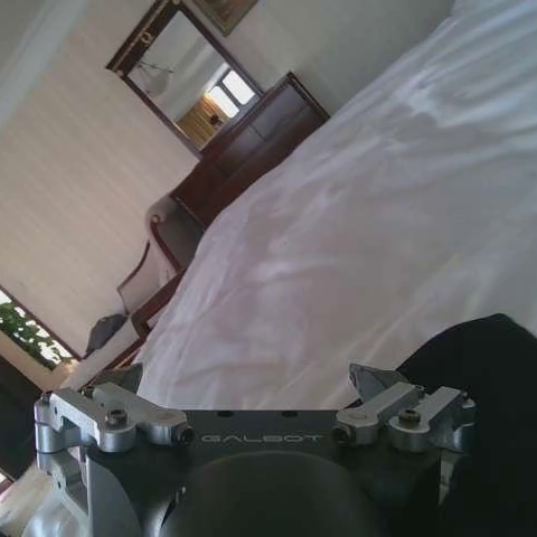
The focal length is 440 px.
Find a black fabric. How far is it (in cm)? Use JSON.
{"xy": [110, 324], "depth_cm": 367.8}
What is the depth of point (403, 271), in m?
0.341
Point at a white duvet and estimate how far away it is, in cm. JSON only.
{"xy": [430, 212], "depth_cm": 37.4}
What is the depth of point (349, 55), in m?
3.037
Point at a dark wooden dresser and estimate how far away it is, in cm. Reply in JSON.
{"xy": [286, 114], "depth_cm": 283.0}
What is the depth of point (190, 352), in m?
0.504
